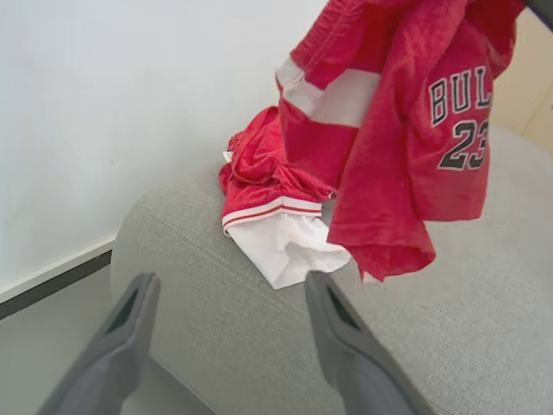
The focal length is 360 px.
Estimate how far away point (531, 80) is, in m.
1.240
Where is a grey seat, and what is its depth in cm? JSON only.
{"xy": [453, 327], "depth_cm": 36.8}
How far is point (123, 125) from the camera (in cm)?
68.9
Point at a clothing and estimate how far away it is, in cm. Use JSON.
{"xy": [401, 118], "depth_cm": 23.7}
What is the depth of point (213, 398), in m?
0.488
